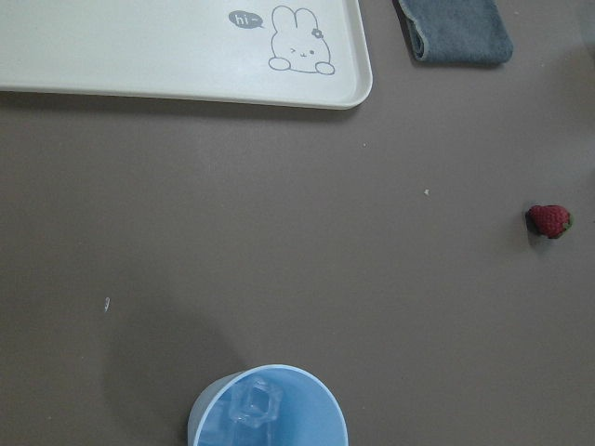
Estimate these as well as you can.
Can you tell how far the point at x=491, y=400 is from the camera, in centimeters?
34.8 centimeters
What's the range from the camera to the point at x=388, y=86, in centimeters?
39.2 centimeters
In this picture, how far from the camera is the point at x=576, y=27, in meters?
0.530 meters
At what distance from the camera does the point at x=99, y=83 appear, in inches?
11.6 inches
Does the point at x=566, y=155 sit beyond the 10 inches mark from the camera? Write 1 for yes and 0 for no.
1
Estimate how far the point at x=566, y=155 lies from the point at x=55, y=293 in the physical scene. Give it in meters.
0.490 meters
